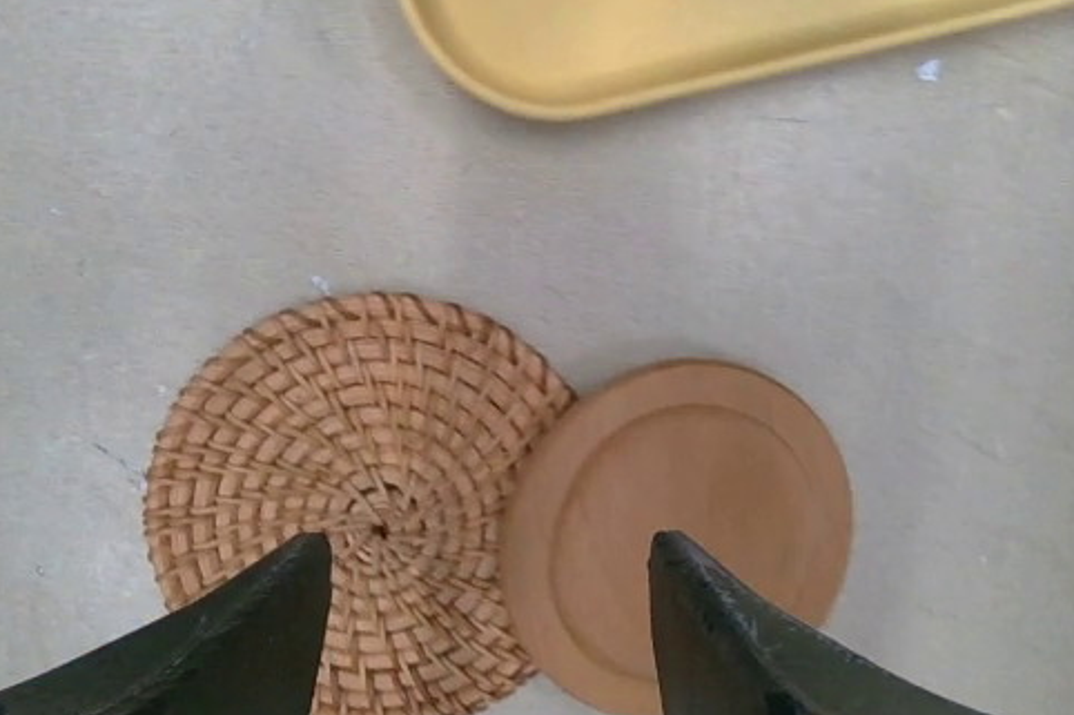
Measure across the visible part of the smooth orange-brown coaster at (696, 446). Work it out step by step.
Actual size ≈ 9.1 cm
Edge pixels: (513, 617), (832, 438)
Size in the image = sqrt((832 - 513)^2 + (617 - 438)^2) = 366 px
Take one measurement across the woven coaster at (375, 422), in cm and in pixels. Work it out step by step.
Actual size ≈ 8.1 cm
Edge pixels: (150, 479), (496, 527)
Size in the image = sqrt((496 - 150)^2 + (527 - 479)^2) = 349 px
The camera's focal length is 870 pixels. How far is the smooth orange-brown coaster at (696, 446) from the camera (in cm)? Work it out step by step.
Depth = focal length * actual size / size in the image = 870 * 9.1 / 366 = 21.6 cm
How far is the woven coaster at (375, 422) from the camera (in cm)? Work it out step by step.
Depth = focal length * actual size / size in the image = 870 * 8.1 / 349 = 20.2 cm
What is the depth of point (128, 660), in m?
0.089
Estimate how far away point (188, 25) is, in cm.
18.5
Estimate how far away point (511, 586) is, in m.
0.211
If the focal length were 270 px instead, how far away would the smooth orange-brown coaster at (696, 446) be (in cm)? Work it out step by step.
Depth = focal length * actual size / size in the image = 270 * 9.1 / 366 = 6.7 cm
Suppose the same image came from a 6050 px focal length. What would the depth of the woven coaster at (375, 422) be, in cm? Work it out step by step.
Depth = focal length * actual size / size in the image = 6050 * 8.1 / 349 = 140.4 cm
